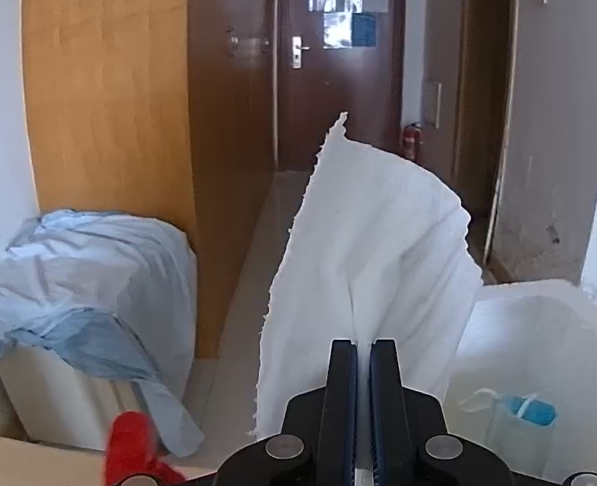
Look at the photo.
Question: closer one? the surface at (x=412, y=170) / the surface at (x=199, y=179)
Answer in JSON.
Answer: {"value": "surface at (x=412, y=170)"}

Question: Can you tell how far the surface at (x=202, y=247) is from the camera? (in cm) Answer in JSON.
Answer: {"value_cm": 154}

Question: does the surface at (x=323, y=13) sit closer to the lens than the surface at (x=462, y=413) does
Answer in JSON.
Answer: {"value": false}

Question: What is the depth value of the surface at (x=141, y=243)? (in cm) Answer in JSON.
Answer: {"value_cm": 130}

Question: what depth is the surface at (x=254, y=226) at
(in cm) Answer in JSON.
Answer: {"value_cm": 276}

